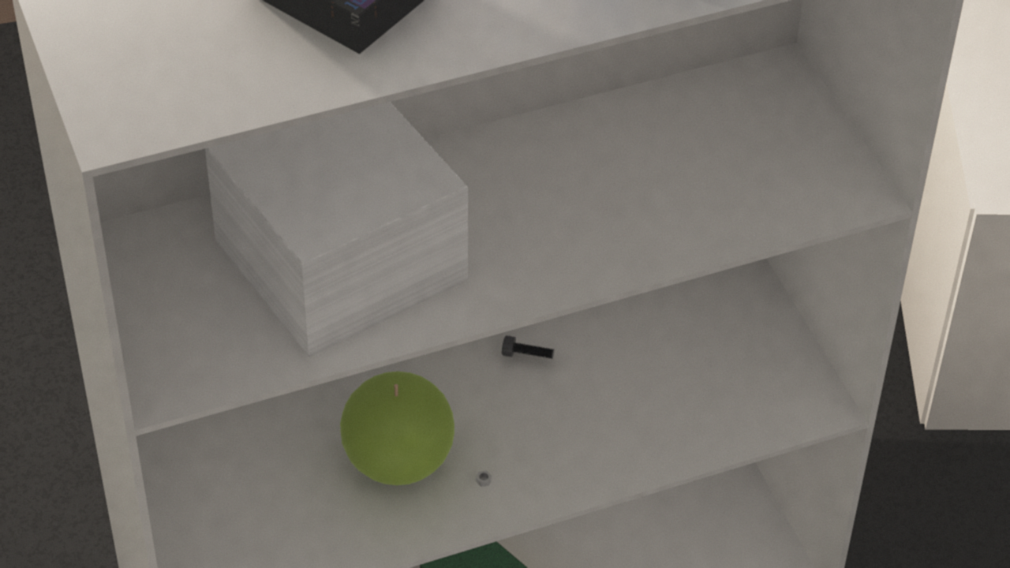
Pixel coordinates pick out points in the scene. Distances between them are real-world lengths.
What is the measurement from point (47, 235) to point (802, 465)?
0.713 metres

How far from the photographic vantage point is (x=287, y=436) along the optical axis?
1663 millimetres

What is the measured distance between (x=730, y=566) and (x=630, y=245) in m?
0.453

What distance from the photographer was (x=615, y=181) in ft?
5.017

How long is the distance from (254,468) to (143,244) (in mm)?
226

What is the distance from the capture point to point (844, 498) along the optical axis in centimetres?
176.0

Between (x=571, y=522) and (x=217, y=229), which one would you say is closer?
(x=217, y=229)

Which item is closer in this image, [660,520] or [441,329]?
[441,329]

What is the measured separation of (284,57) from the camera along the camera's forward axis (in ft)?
4.211

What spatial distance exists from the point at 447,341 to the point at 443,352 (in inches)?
11.02

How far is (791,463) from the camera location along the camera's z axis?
1.849m

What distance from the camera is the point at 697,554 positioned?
1.867m

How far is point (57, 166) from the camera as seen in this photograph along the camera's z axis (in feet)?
4.433

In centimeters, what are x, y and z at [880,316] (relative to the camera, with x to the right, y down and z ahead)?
(25.6, 2.2, 160.6)

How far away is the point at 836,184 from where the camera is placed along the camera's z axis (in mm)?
1531

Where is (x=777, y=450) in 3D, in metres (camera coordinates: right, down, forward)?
(0.192, 0.117, 1.661)
